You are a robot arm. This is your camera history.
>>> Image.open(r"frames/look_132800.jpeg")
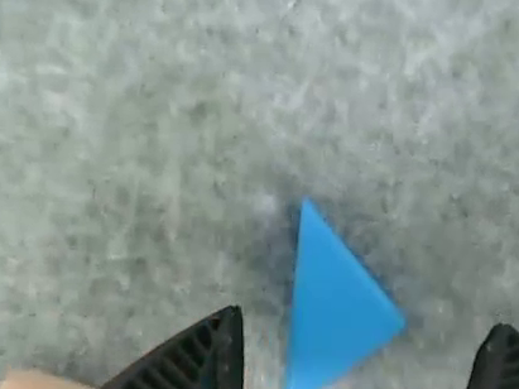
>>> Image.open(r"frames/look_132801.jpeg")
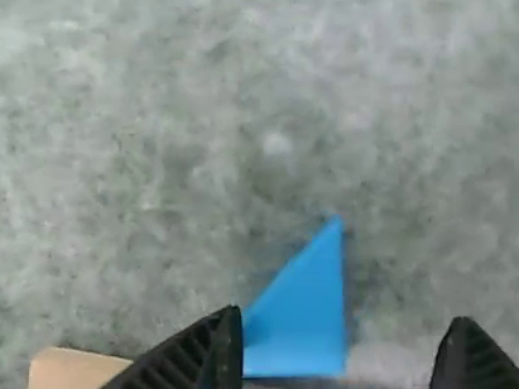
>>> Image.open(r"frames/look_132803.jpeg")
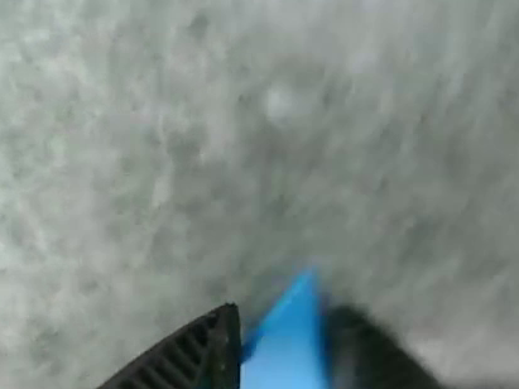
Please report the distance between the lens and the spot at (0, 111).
approx. 4.9 inches
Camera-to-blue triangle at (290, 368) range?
approx. 4.7 inches
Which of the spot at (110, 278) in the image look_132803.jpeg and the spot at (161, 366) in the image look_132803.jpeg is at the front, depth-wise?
the spot at (161, 366) in the image look_132803.jpeg
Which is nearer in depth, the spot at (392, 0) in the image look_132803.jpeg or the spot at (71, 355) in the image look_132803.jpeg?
the spot at (392, 0) in the image look_132803.jpeg
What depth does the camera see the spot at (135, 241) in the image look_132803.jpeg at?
approx. 4.9 inches
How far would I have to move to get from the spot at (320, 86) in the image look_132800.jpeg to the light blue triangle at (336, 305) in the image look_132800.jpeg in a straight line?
approx. 1.9 inches
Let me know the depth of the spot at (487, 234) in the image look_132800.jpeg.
approx. 4.9 inches
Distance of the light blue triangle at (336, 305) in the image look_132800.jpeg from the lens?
approx. 4.7 inches
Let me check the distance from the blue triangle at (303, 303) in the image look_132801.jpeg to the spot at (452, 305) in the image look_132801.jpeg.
approx. 1.4 inches
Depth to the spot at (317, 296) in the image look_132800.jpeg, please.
approx. 4.7 inches
